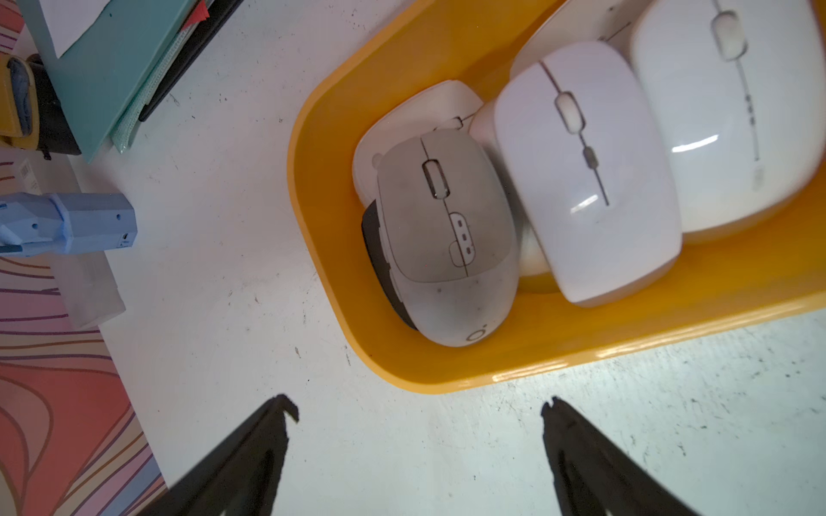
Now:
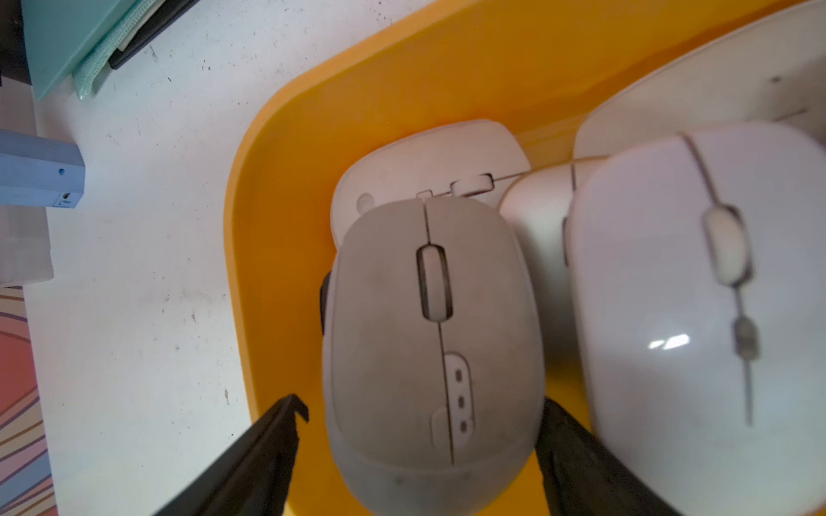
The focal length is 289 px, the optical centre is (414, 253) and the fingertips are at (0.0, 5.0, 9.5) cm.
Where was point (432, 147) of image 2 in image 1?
[415, 108]
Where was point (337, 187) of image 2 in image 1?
[355, 155]
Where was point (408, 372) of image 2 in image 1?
[431, 230]
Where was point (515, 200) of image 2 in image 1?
[477, 127]
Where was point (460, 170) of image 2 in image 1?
[438, 118]
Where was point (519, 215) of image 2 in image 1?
[481, 136]
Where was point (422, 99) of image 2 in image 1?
[403, 76]
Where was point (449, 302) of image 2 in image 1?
[447, 187]
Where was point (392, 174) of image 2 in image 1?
[392, 134]
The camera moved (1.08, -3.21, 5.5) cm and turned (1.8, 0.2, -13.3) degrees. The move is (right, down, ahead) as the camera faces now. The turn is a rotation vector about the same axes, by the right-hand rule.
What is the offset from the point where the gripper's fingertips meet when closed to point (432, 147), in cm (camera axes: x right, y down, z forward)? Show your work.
Match in image 1: (415, 108)
Lens distortion: small, but non-square pixels can throw off triangulation
Depth by eye ~ 12.0 cm
Right of the camera ~ 0.7 cm
Down from the camera ~ -4.1 cm
Offset = (right, down, depth) - fingertips = (0.7, -4.1, 12.0) - (0.0, 5.0, 9.5) = (0.7, -9.1, 2.5) cm
Is that point where the fingertips would close? no
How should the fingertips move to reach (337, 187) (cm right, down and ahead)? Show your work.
Match in image 1: (355, 155)
Lens distortion: small
With the camera's turn undone = (355, 155) rotated by (-1.8, -0.2, 13.3) degrees = (377, 154)
Parallax in x = 377 - 337 = 40 px
Pixels from centre = 377 - 414 = -37 px
Depth = (focal length * move right - pixels from centre * move ahead) / parallax = (289 * 1.08 - (-37) * 5.5) / 40 = (312.12 - (-203.5)) / 40 = 515.62 / 40 = 12.9 cm
Right of the camera ~ -3.4 cm
Down from the camera ~ -2.8 cm
Offset = (right, down, depth) - fingertips = (-3.4, -2.8, 12.9) - (0.0, 5.0, 9.5) = (-3.4, -7.8, 3.4) cm
Is that point where the fingertips would close? no
